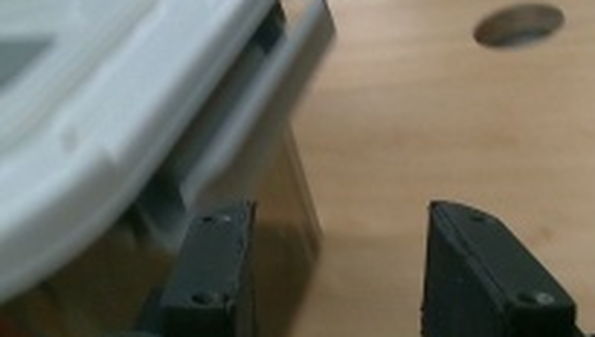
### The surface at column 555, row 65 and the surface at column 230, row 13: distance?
Approx. 20.9 centimeters

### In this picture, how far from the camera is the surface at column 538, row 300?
Approx. 7.2 centimeters

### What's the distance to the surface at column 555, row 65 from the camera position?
Approx. 32.7 centimeters

